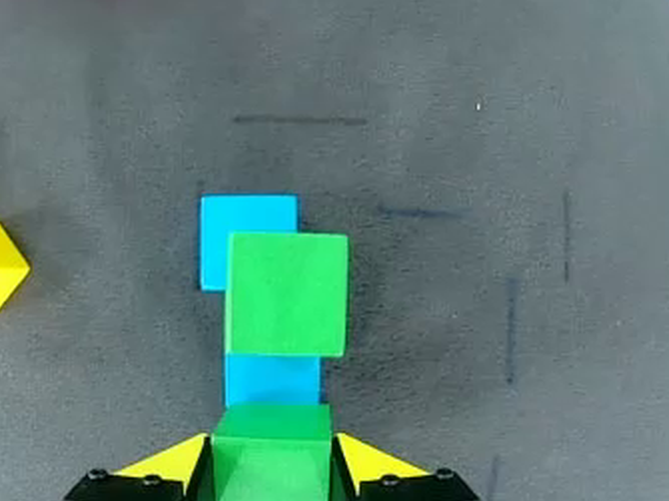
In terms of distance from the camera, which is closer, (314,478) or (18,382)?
(314,478)

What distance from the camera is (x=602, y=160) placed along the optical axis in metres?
0.182

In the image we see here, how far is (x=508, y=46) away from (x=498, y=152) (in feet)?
0.193

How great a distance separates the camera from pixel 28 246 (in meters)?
0.144

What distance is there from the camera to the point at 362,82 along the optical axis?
0.547ft

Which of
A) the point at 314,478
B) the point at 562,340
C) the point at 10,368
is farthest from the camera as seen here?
the point at 562,340

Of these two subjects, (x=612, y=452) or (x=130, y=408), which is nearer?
(x=130, y=408)

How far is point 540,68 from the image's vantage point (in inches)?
7.08

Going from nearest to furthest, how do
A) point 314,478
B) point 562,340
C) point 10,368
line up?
1. point 314,478
2. point 10,368
3. point 562,340

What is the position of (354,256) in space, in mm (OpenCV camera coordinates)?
(8, 2, 163)

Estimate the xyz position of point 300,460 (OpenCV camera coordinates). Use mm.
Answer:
(-7, 50, 91)

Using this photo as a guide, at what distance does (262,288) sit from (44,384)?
12.2 centimetres

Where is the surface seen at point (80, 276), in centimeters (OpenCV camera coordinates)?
(-10.1, 0.9, 14.7)

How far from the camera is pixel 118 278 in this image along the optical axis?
149 millimetres

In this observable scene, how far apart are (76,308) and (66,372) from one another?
0.028 meters

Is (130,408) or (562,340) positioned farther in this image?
(562,340)

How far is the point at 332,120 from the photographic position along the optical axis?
0.164 m

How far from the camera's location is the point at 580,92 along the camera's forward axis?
0.600 feet

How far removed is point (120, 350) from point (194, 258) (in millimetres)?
48

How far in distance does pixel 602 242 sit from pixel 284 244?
6.52 inches

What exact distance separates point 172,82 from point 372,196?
0.309ft

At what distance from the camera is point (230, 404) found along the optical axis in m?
0.124

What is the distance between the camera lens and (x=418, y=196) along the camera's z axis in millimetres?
167
